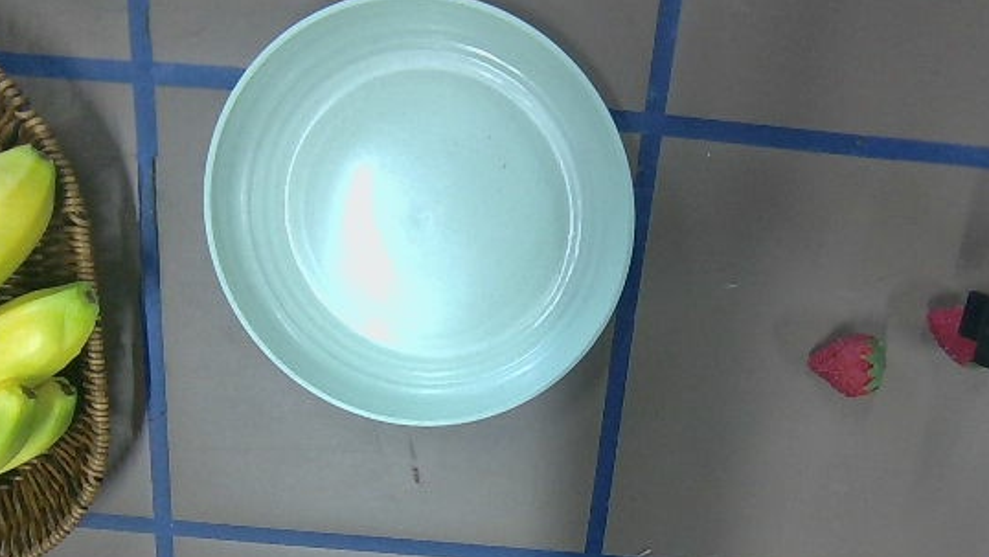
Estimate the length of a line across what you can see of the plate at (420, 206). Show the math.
Physical size ≈ 19.6 cm
Opposite edges: (203, 209), (633, 209)
Apparent size = 633 − 203 = 430 px
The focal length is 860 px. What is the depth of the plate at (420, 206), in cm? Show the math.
Distance = focal length × physical size / apparent size = 860 × 19.6 / 430 = 39.2 cm
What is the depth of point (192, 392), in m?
0.451
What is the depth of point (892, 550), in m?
0.489
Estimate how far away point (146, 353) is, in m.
0.443
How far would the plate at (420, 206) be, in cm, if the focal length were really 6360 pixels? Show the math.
Distance = focal length × physical size / apparent size = 6360 × 19.6 / 430 = 289.9 cm
